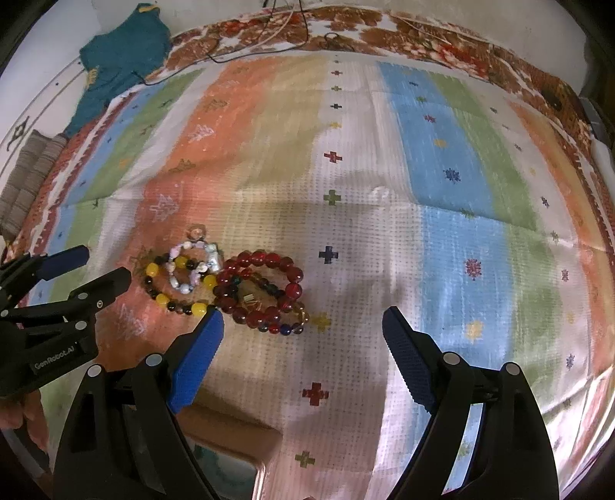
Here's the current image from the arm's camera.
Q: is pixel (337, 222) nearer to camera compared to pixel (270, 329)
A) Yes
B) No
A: B
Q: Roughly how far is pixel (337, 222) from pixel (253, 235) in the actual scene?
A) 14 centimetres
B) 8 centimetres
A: B
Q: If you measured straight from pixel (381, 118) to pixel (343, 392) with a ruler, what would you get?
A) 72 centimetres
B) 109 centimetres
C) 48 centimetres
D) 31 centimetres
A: D
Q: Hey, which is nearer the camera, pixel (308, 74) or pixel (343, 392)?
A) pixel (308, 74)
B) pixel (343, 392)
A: B
